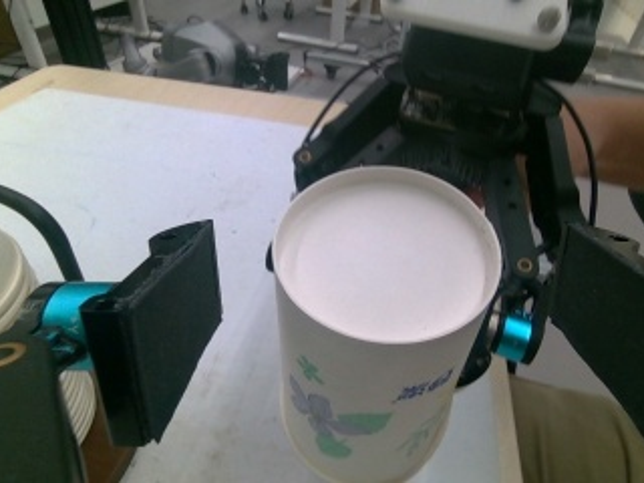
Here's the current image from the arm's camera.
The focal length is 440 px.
How far is the spot at pixel x=246, y=455 from where the picture was taken?
[A] 483 millimeters
[B] 225 millimeters
-> B
which is deeper the spot at pixel x=445, y=172 or the spot at pixel x=234, y=135
[A] the spot at pixel x=445, y=172
[B] the spot at pixel x=234, y=135
-> B
Work out how far the spot at pixel x=516, y=461 is from the camera's viewpoint.
[A] 225 millimeters
[B] 321 millimeters
-> A
